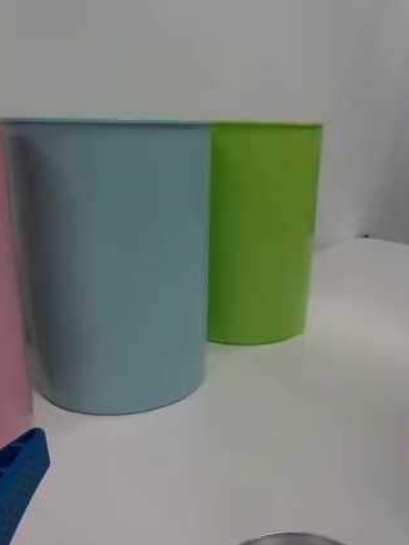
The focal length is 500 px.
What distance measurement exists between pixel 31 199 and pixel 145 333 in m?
0.124

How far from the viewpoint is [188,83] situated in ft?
2.031

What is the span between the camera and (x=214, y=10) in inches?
24.39

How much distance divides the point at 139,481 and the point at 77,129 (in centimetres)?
22.9

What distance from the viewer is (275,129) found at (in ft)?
1.483

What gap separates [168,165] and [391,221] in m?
0.842

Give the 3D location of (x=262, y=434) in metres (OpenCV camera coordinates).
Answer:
(0.044, 0.122, 0.368)

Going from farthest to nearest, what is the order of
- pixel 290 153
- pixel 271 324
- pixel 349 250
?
pixel 349 250, pixel 271 324, pixel 290 153

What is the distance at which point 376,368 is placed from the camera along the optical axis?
18.35 inches

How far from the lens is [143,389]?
39.4 centimetres

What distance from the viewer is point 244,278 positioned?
19.49 inches

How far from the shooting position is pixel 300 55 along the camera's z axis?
0.744 meters

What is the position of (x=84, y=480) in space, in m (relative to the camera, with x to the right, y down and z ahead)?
(-0.077, 0.135, 0.325)

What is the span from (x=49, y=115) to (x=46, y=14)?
0.090 m

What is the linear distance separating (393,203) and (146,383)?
2.742 feet

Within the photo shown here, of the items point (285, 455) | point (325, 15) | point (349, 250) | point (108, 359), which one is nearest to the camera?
point (285, 455)

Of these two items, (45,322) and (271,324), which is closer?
(45,322)

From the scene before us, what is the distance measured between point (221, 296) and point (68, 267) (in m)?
0.186

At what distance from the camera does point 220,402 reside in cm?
41.4

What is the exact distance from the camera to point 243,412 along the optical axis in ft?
1.306

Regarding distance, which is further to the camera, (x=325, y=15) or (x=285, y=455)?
(x=325, y=15)

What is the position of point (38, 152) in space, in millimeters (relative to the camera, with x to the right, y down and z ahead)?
(-108, -78, 340)
